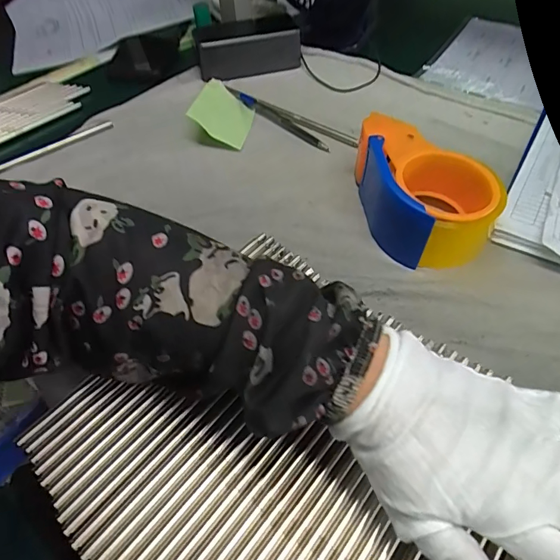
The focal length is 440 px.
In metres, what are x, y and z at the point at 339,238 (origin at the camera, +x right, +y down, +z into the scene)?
(0.052, -0.036, 0.381)

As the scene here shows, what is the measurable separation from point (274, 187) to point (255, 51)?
244mm

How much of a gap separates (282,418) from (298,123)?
0.380 meters

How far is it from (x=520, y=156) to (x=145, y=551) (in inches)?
17.94

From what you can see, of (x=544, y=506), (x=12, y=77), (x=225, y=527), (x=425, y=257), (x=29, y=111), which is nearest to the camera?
(x=544, y=506)

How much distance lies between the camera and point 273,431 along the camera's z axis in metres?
0.196

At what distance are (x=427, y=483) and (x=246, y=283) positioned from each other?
12.0 centimetres

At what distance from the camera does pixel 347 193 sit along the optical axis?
0.420 meters

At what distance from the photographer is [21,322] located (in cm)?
19.8

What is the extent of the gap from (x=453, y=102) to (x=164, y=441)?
0.472m

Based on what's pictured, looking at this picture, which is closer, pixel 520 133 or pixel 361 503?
pixel 361 503

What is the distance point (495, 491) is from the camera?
0.190 meters

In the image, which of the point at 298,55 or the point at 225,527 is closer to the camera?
the point at 225,527

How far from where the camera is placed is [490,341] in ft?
0.999

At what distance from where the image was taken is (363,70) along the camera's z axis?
547 mm

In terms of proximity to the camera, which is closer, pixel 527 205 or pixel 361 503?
pixel 361 503

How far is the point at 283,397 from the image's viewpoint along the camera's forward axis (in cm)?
19.2

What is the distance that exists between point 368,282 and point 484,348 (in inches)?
3.65

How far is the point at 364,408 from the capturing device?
19.8cm

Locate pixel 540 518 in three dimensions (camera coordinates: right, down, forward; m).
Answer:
(0.112, 0.103, 0.187)

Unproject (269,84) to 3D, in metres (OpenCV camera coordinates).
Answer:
(-0.014, -0.264, 0.590)

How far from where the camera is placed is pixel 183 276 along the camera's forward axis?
197 millimetres

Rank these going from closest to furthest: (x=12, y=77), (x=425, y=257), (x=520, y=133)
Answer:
(x=425, y=257), (x=520, y=133), (x=12, y=77)
